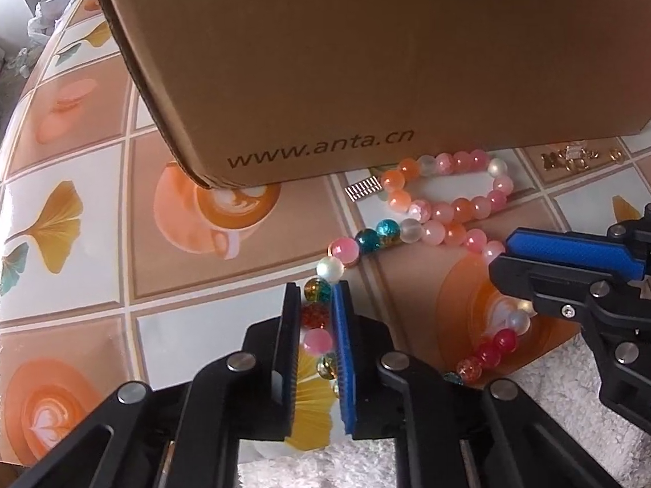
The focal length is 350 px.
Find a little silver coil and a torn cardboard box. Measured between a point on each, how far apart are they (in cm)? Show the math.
Little silver coil: pixel (363, 188), depth ~ 15.0 cm
Torn cardboard box: pixel (397, 56), depth ~ 10.0 cm
Offset across the image ~ 3.9 cm
Depth offset = 15.0 - 10.0 = 5.0 cm
Straight-line distance = sqrt(offset across the image**2 + depth offset**2) = sqrt(3.9**2 + 5.0**2) = 6.3 cm
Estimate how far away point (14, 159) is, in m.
0.17
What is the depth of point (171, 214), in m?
0.15
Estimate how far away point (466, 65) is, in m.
0.11
